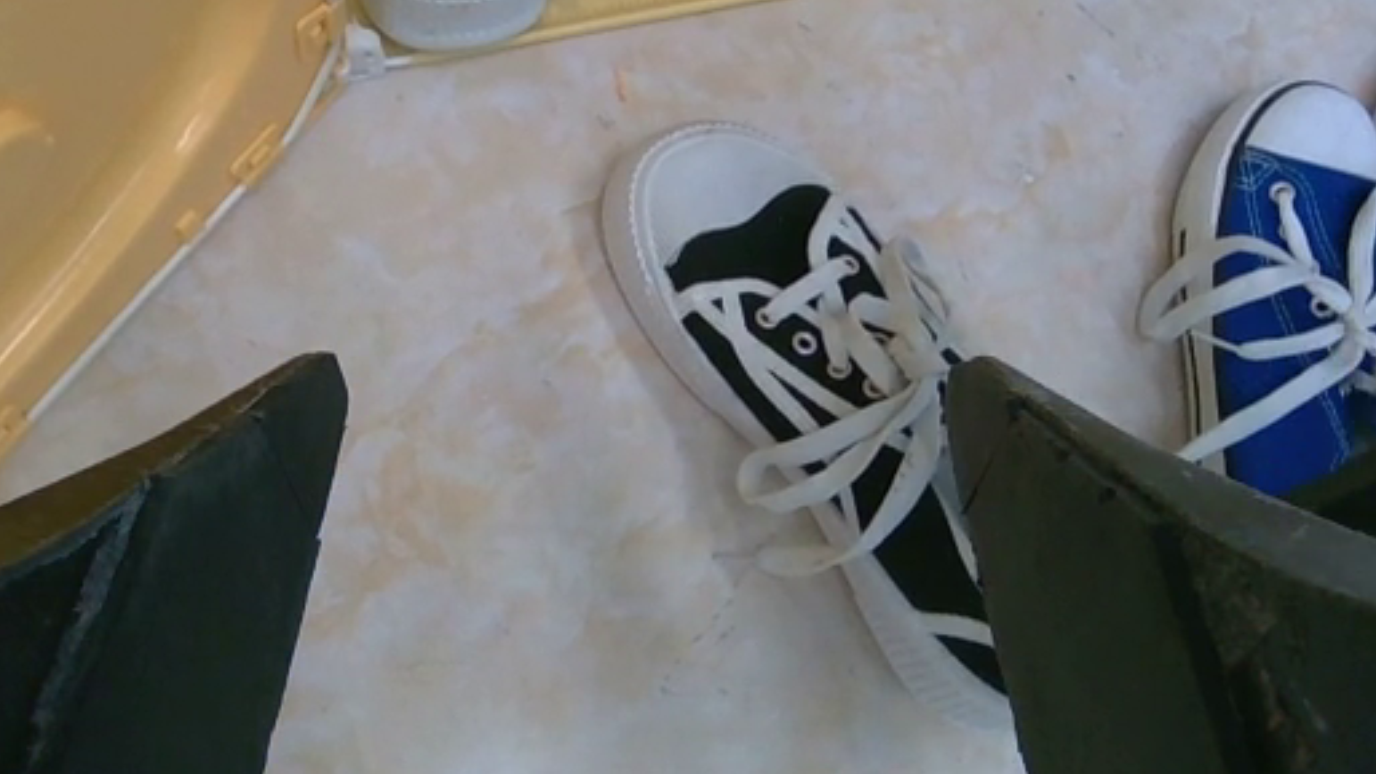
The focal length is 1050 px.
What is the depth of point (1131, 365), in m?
0.441
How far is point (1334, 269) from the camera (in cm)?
42.5
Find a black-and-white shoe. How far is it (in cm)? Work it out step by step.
Pixel: (796, 322)
Endpoints: (696, 125), (1003, 726)
Apparent size = √((1003 - 696)² + (726 - 125)²) = 675 px
Actual size ≈ 24.5 cm
Distance = focal length × actual size / apparent size = 1050 × 24.5 / 675 = 38.1 cm
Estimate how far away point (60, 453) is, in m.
0.344
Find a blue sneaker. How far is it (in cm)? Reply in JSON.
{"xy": [1297, 269], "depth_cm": 41.4}
